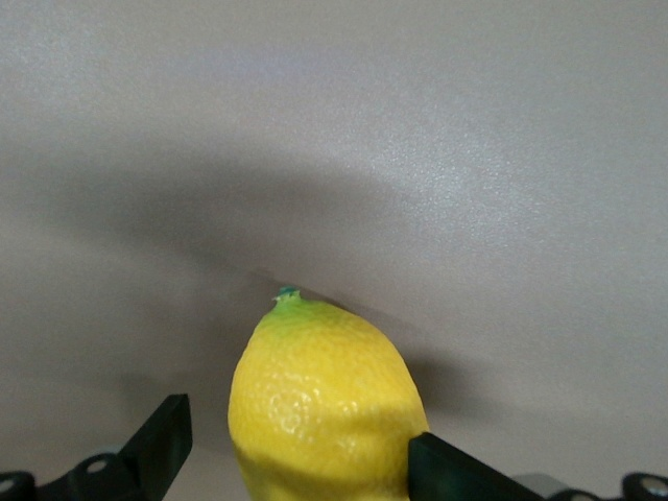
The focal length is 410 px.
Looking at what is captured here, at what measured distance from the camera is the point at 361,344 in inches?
5.03

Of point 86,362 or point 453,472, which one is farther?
point 86,362

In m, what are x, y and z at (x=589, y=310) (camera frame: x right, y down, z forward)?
(0.103, 0.024, 0.163)

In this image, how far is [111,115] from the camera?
0.488 ft

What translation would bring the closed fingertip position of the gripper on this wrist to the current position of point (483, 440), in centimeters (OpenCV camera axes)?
(7.4, 2.1, 0.7)

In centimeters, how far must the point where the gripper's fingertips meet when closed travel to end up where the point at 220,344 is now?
4.3

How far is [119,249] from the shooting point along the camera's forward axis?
0.16 meters

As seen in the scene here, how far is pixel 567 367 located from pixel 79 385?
20.3cm

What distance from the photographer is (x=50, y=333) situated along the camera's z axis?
0.16 metres

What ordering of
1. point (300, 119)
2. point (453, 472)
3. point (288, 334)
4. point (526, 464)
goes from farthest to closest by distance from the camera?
point (526, 464) > point (300, 119) > point (288, 334) > point (453, 472)

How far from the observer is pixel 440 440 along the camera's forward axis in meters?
0.12

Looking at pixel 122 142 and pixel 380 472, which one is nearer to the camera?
pixel 380 472

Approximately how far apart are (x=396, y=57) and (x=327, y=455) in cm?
13.4

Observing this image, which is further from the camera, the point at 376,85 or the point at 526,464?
the point at 526,464

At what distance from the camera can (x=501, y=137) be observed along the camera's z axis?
0.15m

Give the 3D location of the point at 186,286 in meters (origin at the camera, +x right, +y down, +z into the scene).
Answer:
(-0.060, 0.014, 0.160)

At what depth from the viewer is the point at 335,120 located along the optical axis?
5.90 inches

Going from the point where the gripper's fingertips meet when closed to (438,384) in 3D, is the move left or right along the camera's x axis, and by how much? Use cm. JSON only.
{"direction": "right", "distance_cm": 5.3}

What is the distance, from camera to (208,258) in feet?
0.52

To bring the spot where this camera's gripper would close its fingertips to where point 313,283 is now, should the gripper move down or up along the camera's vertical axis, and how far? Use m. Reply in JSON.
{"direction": "up", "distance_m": 0.047}

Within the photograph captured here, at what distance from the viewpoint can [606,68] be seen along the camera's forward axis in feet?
0.48

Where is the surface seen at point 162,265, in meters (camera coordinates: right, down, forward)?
(-0.069, 0.005, 0.159)

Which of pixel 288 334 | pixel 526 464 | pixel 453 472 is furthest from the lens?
pixel 526 464

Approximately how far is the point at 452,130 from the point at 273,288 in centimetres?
9.1

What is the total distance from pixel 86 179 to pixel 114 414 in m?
0.10

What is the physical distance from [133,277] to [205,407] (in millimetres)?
62

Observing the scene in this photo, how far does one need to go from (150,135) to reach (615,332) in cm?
20.0
